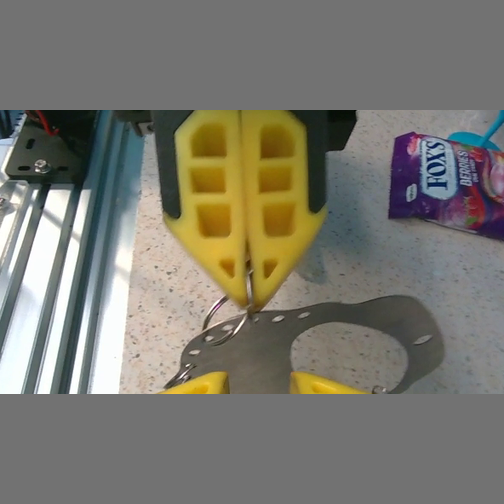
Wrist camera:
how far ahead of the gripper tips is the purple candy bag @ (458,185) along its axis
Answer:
About 273 mm
